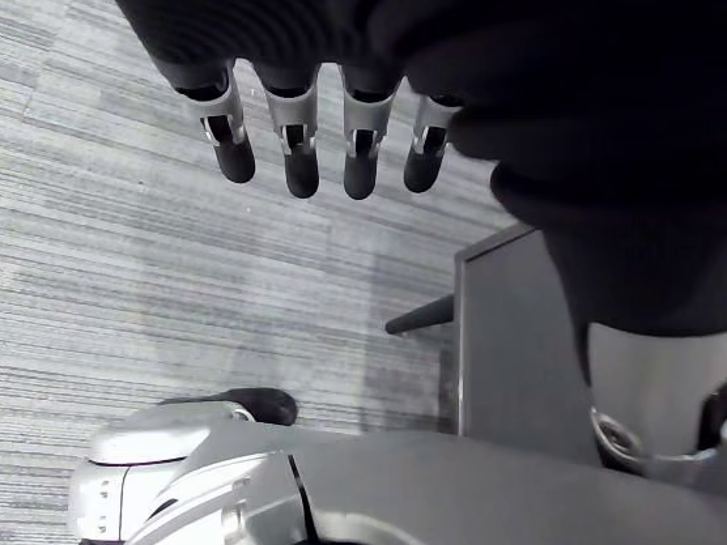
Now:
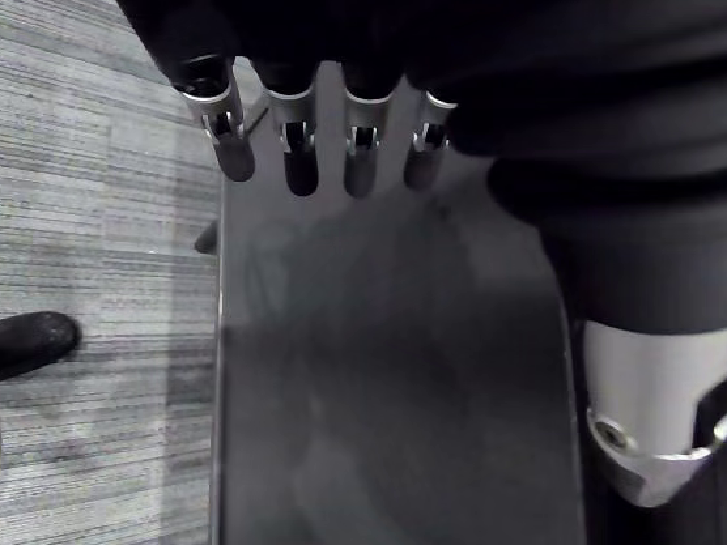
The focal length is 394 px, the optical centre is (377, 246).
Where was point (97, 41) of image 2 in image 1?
[326, 160]
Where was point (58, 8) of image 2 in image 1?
hidden
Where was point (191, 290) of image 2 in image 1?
[380, 368]
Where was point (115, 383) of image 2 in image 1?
hidden
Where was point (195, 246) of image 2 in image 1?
[385, 328]
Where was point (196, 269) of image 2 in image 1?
[385, 349]
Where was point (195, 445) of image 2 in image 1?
hidden
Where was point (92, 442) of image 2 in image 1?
hidden
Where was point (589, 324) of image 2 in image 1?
on the gripper
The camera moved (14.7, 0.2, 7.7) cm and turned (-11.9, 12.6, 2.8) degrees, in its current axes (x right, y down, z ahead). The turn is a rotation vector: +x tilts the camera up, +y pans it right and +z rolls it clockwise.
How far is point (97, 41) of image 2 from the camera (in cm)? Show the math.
Same point in image 1: (326, 160)
Lens distortion: small
Corrected for the turn = (326, 160) rotated by (11.9, -12.6, -2.8) degrees = (219, 66)
Parallax in x = 219 − 97 = 122 px
Pixels from centre = 219 − 377 = -158 px
Depth = (focal length × move right − pixels from centre × move ahead) / parallax = (394 × 14.7 − (-158) × 7.7) / 122 = (5791.8 − (-1216.6)) / 122 = 7008.4 / 122 = 57.4 cm
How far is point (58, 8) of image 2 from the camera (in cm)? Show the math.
Same point in image 1: hidden, so can't triangulate
Depth ≈ 55.6 cm
